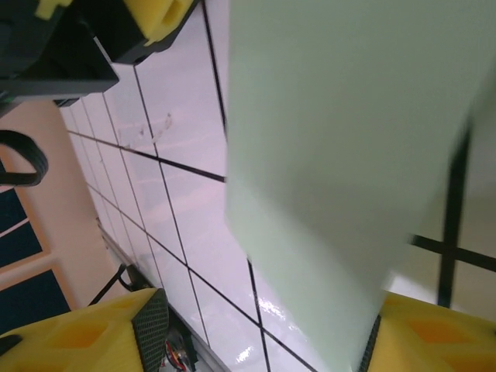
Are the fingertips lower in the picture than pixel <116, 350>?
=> Nope.
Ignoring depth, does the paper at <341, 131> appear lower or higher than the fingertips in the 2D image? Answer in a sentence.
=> The paper at <341, 131> is higher in the 2D image.
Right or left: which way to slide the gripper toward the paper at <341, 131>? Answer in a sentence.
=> Relative to my fingers, the paper at <341, 131> is on my right.
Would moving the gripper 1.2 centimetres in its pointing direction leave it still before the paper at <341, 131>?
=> yep
